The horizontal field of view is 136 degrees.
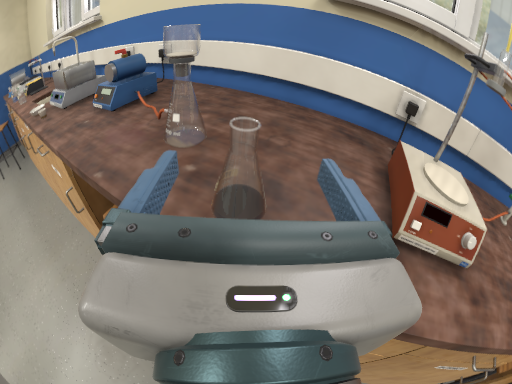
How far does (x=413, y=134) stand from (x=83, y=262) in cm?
184.0

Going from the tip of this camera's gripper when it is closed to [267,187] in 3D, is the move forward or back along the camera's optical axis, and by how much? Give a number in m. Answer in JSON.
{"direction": "forward", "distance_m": 0.214}

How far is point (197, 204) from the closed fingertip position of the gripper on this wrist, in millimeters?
193

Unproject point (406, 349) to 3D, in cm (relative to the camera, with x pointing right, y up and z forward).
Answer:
(30.2, -31.6, 27.4)

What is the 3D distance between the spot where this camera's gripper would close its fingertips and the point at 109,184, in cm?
32.2

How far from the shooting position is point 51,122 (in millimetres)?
532

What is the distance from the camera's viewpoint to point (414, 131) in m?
0.576

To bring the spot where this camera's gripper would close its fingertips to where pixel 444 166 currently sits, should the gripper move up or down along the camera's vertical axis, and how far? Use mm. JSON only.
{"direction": "up", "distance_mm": 40}

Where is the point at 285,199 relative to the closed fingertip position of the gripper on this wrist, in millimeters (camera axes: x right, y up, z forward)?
(54, -33, 197)

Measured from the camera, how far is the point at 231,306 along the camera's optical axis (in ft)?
0.161

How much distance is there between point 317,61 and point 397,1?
375 mm

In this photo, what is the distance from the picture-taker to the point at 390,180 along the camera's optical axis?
16.49 inches

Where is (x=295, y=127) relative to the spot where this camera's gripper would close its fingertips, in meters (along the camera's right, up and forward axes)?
(0.114, 0.158, 0.411)

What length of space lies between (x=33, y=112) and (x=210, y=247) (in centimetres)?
117.4

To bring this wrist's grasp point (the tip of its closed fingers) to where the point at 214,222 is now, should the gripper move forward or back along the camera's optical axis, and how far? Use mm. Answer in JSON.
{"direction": "back", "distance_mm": 87}

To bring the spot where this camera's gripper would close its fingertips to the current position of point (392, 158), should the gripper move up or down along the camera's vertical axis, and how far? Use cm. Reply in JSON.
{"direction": "up", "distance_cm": 6.1}

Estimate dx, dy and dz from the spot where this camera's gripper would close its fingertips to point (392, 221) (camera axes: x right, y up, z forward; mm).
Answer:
(250, -74, 169)

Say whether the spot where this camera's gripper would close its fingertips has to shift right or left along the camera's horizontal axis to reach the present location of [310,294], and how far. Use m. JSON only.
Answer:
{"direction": "right", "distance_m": 0.020}

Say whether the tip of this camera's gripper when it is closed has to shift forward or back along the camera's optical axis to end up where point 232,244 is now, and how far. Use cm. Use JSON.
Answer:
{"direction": "back", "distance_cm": 9.4}

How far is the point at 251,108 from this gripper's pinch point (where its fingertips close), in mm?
539
